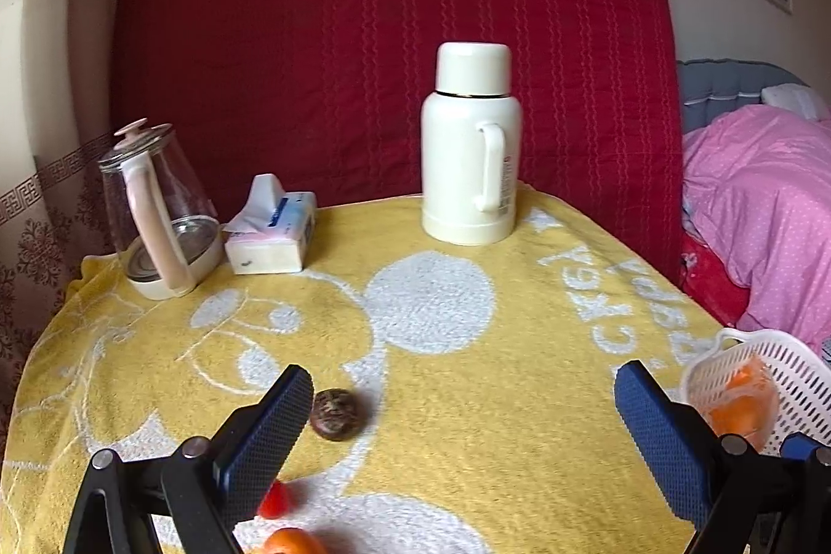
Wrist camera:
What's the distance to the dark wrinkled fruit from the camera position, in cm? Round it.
24cm
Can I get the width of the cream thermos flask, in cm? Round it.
12cm
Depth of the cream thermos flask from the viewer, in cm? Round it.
41cm
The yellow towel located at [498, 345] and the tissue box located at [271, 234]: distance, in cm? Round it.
28cm
